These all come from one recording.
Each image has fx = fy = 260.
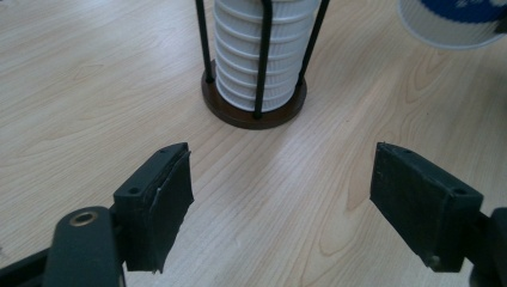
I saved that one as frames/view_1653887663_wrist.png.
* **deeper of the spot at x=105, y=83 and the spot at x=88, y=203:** spot at x=105, y=83
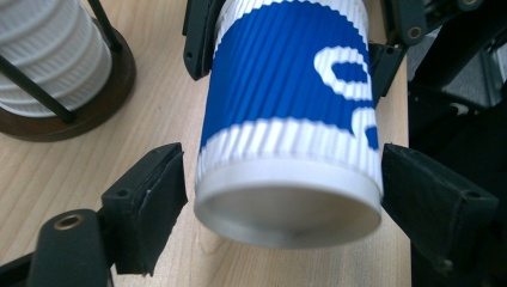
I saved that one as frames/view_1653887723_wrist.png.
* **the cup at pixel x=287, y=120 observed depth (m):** 0.073
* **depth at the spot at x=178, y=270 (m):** 0.152
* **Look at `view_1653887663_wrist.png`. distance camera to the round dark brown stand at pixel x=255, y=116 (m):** 0.237
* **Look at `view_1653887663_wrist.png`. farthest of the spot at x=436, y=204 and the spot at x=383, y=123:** spot at x=383, y=123
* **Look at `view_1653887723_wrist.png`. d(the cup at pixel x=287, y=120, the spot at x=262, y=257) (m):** 0.115
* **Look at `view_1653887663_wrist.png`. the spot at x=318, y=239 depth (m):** 0.194
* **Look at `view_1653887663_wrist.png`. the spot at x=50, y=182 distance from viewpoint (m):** 0.201
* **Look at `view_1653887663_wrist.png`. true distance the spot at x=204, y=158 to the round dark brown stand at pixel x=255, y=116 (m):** 0.059
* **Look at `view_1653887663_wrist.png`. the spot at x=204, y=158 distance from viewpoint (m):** 0.224
